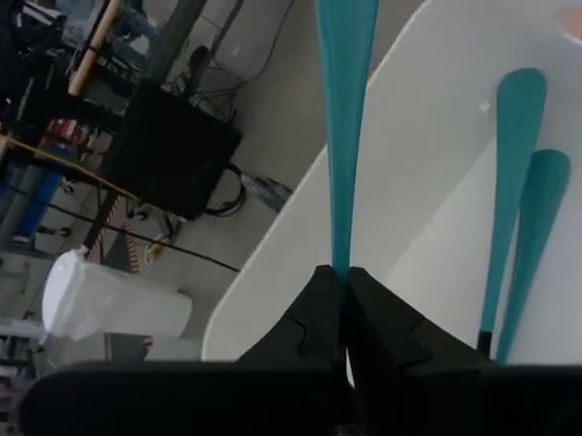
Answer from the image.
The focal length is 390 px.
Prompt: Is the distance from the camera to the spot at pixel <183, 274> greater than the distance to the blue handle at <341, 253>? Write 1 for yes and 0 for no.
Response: 1

